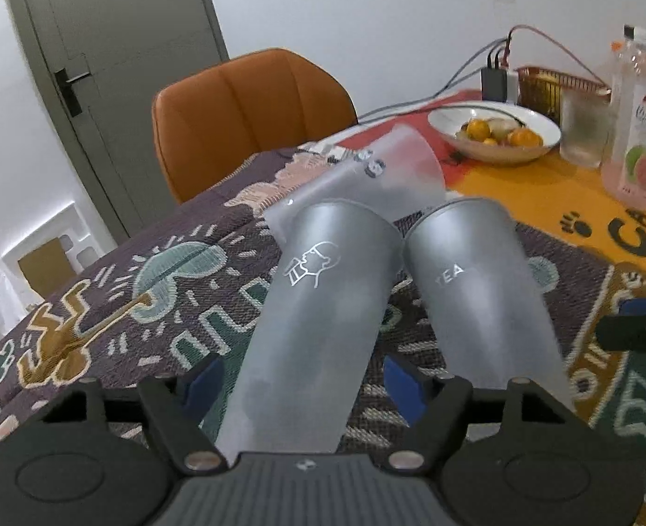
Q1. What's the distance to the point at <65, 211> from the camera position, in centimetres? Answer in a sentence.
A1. From the lens, the point at <65, 211> is about 118.8 centimetres away.

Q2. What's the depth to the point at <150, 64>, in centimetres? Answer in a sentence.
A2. The point at <150, 64> has a depth from the camera of 120.7 centimetres.

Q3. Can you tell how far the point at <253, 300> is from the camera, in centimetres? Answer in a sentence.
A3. The point at <253, 300> has a depth from the camera of 28.4 centimetres.

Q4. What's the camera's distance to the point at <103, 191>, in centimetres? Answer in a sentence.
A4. The distance from the camera to the point at <103, 191> comes out to 130.2 centimetres.

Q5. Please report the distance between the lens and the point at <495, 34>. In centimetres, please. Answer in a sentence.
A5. From the viewpoint of this photo, the point at <495, 34> is 58.8 centimetres away.

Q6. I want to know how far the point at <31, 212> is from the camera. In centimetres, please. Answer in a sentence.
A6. The range from the camera to the point at <31, 212> is 109.2 centimetres.

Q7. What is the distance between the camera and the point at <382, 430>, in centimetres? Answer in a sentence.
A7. Seen from the camera, the point at <382, 430> lies at a depth of 18.3 centimetres.

